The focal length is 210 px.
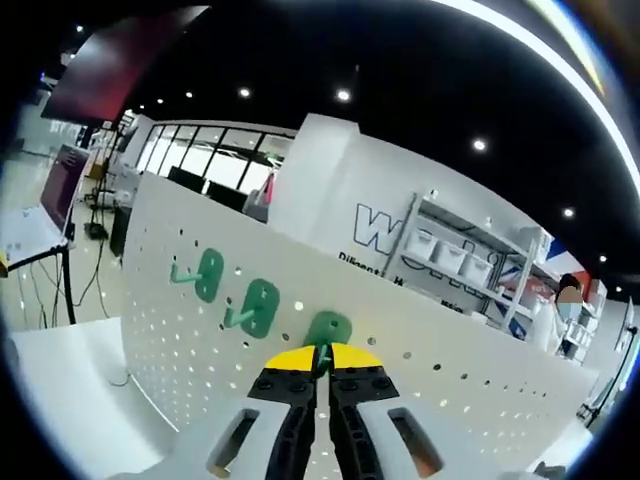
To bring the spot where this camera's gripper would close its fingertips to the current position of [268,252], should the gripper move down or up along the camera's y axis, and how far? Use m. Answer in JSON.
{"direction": "up", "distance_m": 0.052}

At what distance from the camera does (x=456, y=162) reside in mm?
2170

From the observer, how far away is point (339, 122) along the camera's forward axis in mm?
2341

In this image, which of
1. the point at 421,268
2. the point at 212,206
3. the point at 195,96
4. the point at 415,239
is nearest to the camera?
the point at 212,206

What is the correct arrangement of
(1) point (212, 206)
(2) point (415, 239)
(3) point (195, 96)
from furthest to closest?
(3) point (195, 96) > (2) point (415, 239) > (1) point (212, 206)

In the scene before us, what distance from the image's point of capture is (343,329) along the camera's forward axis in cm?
12.1

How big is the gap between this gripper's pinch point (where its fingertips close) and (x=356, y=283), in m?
0.04

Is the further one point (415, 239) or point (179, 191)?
point (415, 239)

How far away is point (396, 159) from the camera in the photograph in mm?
2420

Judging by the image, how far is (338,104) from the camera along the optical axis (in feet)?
8.15

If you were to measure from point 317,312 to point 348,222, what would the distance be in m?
2.46

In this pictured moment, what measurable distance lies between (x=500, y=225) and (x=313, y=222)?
8.137 ft

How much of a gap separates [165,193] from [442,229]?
266.2 cm

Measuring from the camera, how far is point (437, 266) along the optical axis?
175.8 centimetres

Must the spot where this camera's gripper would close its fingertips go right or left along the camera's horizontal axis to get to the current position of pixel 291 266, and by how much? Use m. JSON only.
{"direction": "left", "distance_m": 0.031}

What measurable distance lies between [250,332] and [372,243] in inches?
95.42

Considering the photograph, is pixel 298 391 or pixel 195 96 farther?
pixel 195 96

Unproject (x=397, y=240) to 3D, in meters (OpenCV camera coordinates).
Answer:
(0.871, -0.084, 2.385)

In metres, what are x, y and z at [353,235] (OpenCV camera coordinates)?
(0.362, -0.146, 2.529)

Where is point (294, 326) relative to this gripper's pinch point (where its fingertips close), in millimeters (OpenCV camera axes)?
(-30, -4, 2)

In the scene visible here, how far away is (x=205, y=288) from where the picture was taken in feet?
0.49

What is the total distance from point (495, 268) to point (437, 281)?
895 millimetres

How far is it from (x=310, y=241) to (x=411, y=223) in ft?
4.01

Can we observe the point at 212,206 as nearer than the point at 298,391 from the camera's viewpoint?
No

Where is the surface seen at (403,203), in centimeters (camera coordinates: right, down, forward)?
(96.8, -53.5, 239.5)

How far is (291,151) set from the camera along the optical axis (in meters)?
2.48

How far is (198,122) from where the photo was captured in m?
4.01
